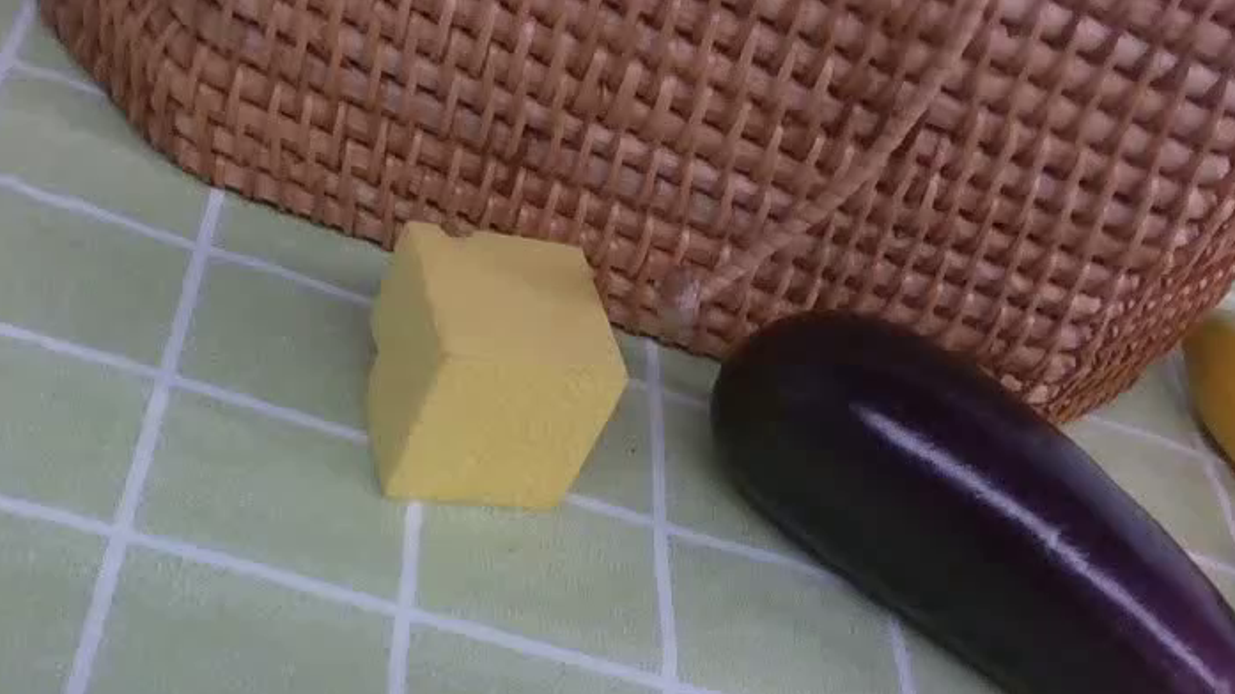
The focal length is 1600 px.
<question>From the camera's view, does putting your hand on the left side of the yellow cube near (500,376) and pushing move the yellow cube near (500,376) toward the eggplant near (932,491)? Answer in JSON.</question>
<answer>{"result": "yes"}</answer>
<question>Starting at the middle of the photo, does the path to the eggplant head away from or towards the left border? Answer in JSON.</question>
<answer>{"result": "away from"}</answer>
<question>If you crop this photo from the bottom edge upward, is the eggplant the last of the two to be cut away, compared with the yellow cube near (500,376)? Answer in JSON.</question>
<answer>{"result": "no"}</answer>
